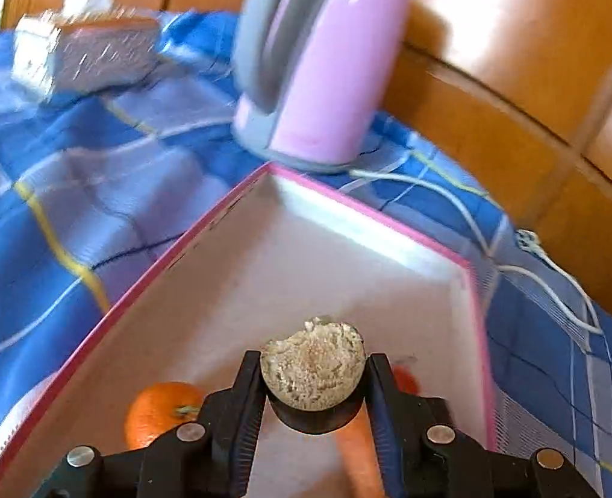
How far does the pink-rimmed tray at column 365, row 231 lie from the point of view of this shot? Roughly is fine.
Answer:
About 29 centimetres from the camera.
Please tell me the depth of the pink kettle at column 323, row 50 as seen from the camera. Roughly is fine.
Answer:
The camera is 29 centimetres from the pink kettle at column 323, row 50.
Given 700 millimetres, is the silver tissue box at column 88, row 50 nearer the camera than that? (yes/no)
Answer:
Yes.
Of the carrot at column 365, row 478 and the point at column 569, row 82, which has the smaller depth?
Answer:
Going with the carrot at column 365, row 478.
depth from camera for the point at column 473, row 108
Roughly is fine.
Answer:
46 centimetres, roughly.
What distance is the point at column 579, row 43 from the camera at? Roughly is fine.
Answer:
It's 34 centimetres away.
